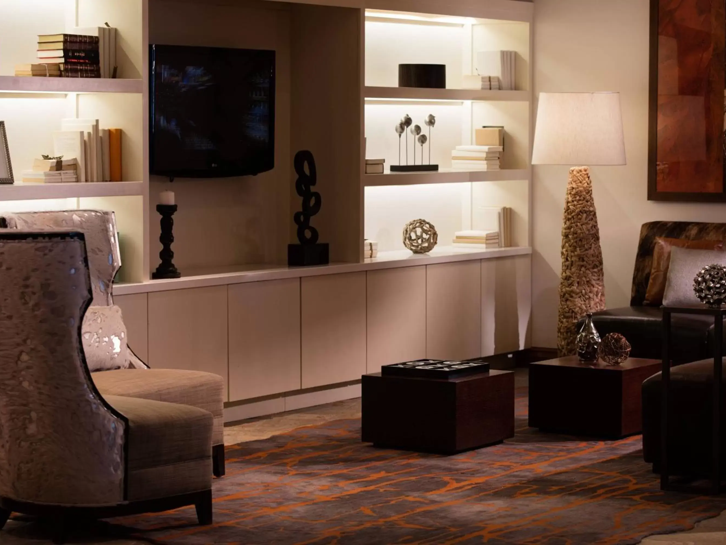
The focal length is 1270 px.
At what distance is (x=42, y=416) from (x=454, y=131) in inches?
187

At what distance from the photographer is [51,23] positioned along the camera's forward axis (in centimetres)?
606

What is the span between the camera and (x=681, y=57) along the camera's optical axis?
7610mm

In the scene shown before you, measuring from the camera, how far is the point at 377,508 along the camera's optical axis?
15.4ft

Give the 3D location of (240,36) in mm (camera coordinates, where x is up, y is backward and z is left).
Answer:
(1305, -7066, 681)

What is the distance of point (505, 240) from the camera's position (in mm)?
8327

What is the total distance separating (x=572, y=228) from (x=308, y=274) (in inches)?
67.1

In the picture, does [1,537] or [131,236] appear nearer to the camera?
[1,537]

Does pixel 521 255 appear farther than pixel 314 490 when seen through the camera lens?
Yes

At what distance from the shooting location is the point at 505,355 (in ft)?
27.2

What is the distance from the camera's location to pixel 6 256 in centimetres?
410

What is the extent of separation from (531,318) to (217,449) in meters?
3.65

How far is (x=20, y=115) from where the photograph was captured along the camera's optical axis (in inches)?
234

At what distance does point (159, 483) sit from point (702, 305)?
2.15 meters

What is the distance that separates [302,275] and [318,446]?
122cm

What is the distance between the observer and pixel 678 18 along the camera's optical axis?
7.62m

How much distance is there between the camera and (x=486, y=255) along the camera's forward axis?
7.92 m

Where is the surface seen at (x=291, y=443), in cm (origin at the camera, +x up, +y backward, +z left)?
(-79, -586, 33)

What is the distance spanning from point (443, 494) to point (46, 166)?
2333 millimetres

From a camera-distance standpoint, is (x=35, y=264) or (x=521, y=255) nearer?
(x=35, y=264)

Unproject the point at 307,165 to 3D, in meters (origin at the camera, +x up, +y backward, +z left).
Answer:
(0.61, -7.27, 0.32)

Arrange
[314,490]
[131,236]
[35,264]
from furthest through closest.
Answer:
[131,236] > [314,490] > [35,264]

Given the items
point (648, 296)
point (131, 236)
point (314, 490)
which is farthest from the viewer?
point (648, 296)
